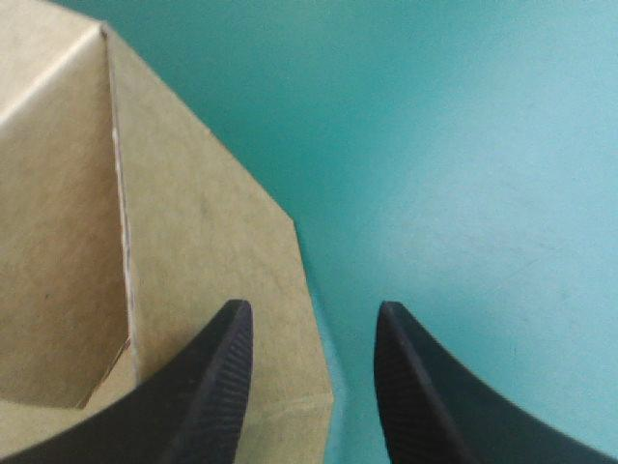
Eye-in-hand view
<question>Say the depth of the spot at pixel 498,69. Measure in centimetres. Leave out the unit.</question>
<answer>27.3</answer>
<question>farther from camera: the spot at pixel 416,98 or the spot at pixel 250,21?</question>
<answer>spot at pixel 250,21</answer>
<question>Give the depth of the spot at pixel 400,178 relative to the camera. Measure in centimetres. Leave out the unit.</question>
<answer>27.5</answer>
